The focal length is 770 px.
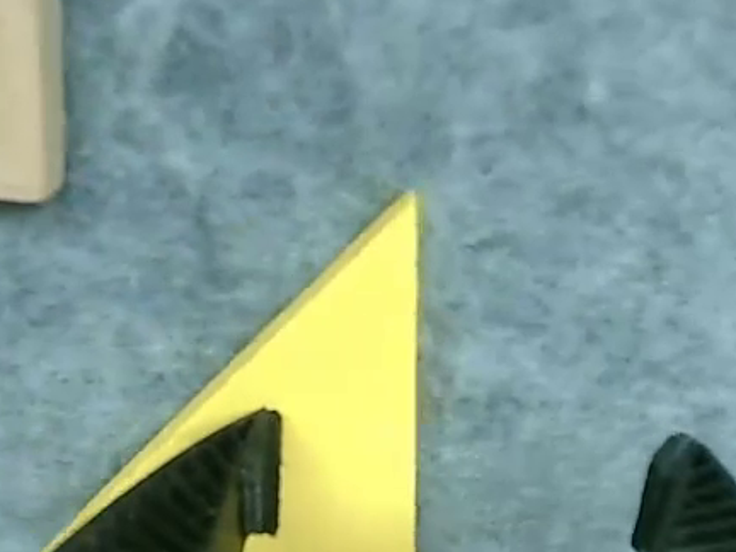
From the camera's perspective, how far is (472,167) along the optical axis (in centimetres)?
10.7

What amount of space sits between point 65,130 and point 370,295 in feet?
0.156

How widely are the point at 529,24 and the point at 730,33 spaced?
0.026m

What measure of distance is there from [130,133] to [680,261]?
0.264 ft

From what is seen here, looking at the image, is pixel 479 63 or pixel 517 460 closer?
pixel 479 63

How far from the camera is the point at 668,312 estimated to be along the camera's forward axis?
4.67 inches

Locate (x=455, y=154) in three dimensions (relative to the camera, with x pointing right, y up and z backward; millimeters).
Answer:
(12, 17, -106)

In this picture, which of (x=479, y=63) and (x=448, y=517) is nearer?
(x=479, y=63)

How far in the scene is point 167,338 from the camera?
119 mm

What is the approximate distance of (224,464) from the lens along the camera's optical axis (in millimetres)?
106

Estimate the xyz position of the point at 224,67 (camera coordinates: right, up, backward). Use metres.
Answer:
(-0.019, 0.027, -0.100)

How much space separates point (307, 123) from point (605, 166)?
0.136ft

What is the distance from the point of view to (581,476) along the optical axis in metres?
0.133

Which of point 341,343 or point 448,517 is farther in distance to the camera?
point 448,517

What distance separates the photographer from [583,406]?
0.126 m

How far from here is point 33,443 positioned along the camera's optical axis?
5.00 inches

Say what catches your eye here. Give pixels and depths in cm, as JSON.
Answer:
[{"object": "yellow triangle", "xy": [312, 425], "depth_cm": 11.5}]

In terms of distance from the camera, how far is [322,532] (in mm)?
124
